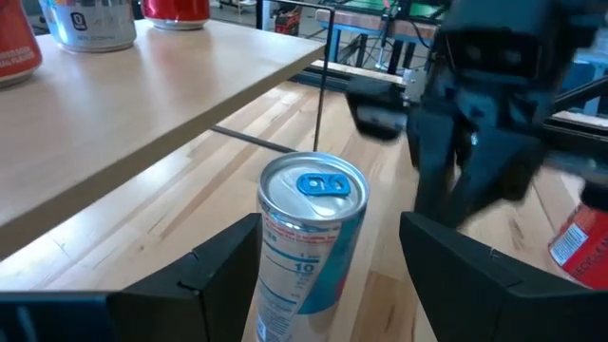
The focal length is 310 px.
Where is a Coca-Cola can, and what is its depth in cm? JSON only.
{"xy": [174, 14], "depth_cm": 29.4}
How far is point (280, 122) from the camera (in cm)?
48.7
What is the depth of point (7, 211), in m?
0.095
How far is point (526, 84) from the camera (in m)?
0.163
